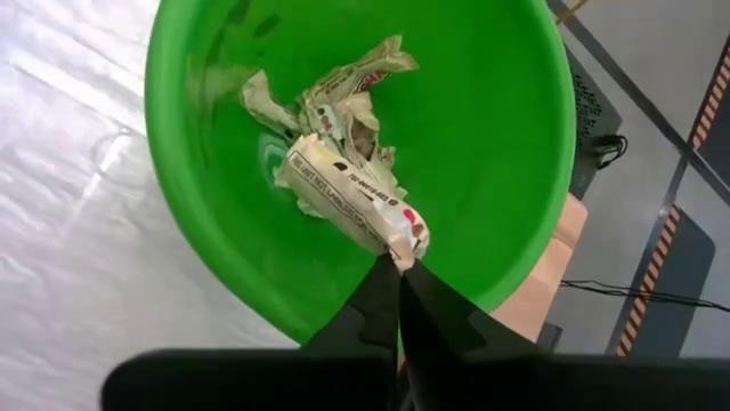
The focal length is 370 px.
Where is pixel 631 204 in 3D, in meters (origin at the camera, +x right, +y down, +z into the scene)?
(1.294, -0.011, 1.790)

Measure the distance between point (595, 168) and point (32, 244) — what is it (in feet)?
2.949

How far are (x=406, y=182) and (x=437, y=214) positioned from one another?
38 millimetres

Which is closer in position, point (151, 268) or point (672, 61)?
point (151, 268)

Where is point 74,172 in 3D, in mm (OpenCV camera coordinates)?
(-163, -19, 205)

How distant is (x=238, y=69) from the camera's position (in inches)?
7.12

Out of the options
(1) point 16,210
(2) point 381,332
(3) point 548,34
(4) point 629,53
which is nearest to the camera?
(2) point 381,332

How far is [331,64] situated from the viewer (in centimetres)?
22.3

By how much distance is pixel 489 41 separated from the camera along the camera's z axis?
7.07 inches

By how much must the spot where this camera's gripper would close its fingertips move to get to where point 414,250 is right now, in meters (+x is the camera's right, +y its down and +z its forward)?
(0.003, -0.006, -0.003)

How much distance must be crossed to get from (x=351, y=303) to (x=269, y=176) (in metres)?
0.174

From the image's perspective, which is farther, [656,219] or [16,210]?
[656,219]

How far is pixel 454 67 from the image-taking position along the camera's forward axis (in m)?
0.202

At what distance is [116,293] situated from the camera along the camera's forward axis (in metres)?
0.216

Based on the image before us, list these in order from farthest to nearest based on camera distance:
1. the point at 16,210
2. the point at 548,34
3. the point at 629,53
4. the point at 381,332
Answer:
1. the point at 629,53
2. the point at 16,210
3. the point at 548,34
4. the point at 381,332

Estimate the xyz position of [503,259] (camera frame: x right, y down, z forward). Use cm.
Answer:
(6.4, 2.5, 17.3)

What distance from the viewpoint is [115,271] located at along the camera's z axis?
0.216 meters

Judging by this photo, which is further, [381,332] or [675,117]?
[675,117]

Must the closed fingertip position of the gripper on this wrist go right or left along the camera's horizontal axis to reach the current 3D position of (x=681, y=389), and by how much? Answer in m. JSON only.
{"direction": "right", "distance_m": 0.020}

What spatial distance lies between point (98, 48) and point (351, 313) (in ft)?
0.749

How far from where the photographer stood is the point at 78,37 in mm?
202

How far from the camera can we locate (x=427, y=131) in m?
0.236

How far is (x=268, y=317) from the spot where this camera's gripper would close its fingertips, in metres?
0.047

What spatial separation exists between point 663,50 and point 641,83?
24.0cm

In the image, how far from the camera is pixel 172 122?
0.106 meters

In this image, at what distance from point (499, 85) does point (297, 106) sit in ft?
0.393

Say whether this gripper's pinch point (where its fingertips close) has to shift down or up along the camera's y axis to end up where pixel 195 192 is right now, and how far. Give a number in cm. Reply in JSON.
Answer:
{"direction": "up", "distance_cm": 2.3}
